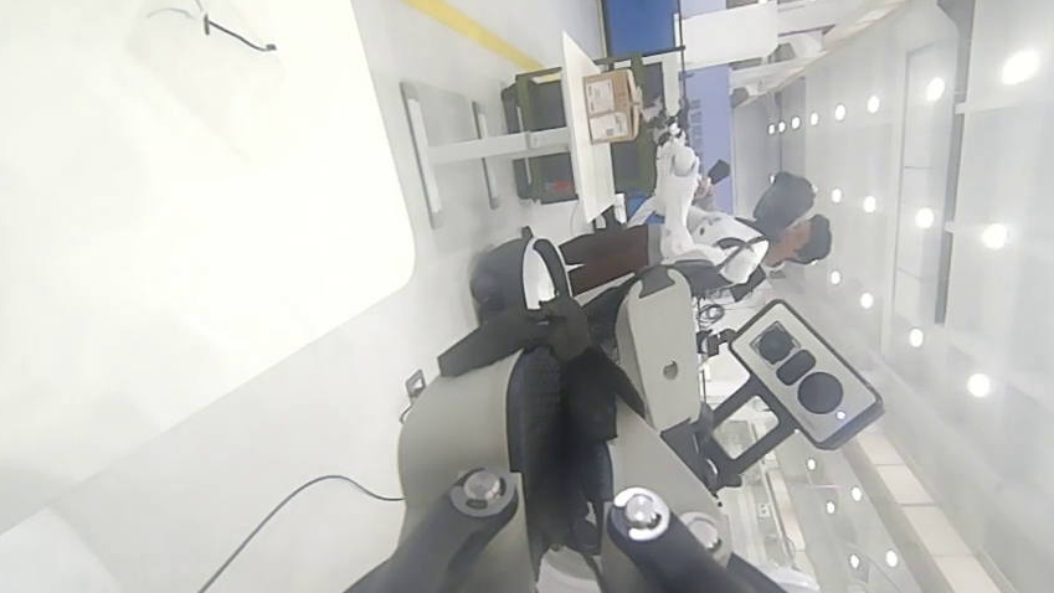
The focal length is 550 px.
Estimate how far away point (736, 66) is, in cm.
641.2
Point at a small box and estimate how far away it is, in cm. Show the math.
Position in the image: (610, 94)
Edge pixels: (610, 71), (617, 140)
Apparent size = √((617 − 610)² + (140 − 71)²) = 69 px
True size ≈ 23.2 cm
Distance from the camera = focal length × true size / apparent size = 550 × 23.2 / 69 = 184.9 cm
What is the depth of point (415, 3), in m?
2.087
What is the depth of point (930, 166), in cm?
601.4
